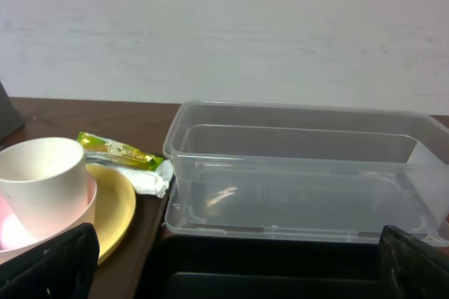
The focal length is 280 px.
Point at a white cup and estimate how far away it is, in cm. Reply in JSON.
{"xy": [36, 200], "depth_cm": 24.0}
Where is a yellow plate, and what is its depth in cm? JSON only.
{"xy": [115, 208], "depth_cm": 31.3}
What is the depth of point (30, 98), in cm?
60.4
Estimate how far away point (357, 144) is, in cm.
38.0
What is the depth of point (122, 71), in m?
0.579
